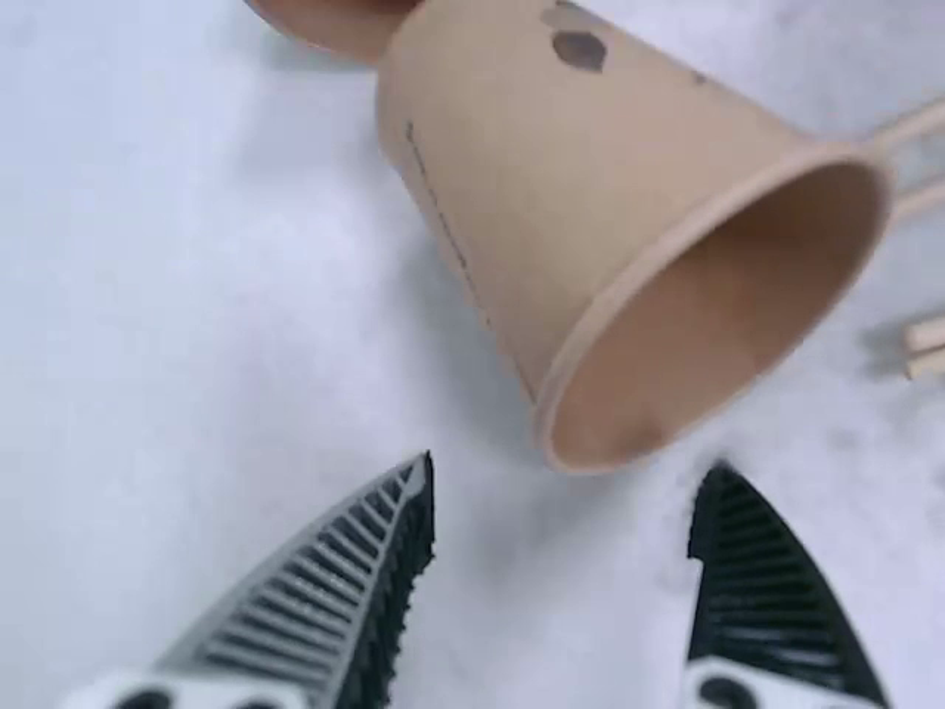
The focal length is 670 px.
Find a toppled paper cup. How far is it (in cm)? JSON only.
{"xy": [622, 251], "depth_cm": 9.5}
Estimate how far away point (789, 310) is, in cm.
14.2
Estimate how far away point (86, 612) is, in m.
0.202
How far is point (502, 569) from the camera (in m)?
0.169
